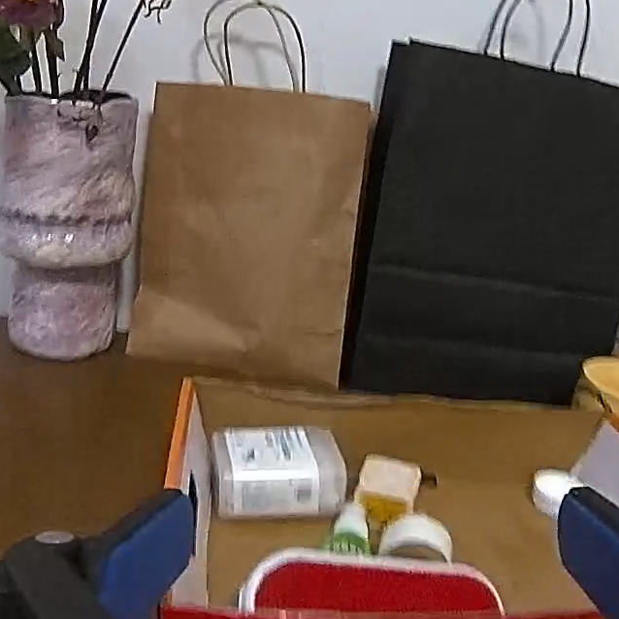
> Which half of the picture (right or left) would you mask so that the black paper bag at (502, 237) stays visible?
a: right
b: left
b
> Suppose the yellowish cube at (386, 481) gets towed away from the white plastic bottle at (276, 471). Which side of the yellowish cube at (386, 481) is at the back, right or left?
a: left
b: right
a
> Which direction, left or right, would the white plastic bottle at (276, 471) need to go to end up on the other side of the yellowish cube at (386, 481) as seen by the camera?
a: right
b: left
a
